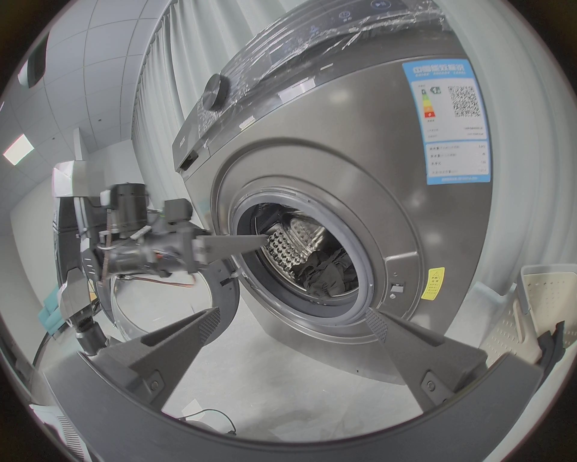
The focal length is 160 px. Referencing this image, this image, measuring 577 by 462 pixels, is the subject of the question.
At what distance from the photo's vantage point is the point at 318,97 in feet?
0.411

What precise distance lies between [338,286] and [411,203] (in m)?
0.303

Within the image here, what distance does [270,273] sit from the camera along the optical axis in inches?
17.72

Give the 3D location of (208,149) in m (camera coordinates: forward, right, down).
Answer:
(0.255, -0.152, -0.153)

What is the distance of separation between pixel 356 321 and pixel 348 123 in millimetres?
316

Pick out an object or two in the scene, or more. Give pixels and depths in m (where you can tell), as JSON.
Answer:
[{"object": "open door", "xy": [223, 288], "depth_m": 0.404}, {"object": "basket", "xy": [547, 296]}, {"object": "clothes", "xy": [324, 274], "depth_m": 0.398}]

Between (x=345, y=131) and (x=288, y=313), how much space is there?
41.9 cm

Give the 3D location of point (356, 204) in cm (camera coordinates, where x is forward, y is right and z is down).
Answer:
(16.9, 7.8, -3.1)

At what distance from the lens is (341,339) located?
31.5cm

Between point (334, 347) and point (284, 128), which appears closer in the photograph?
point (284, 128)

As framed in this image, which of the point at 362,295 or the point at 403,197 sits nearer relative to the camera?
the point at 403,197

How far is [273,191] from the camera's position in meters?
0.230

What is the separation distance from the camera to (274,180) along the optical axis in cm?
22.3

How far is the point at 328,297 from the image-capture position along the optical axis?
1.238 feet

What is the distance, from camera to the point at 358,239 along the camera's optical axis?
189 millimetres

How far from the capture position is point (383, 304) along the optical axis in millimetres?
208

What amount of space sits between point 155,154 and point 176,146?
2110mm

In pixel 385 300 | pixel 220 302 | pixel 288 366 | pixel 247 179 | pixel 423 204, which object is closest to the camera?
pixel 423 204
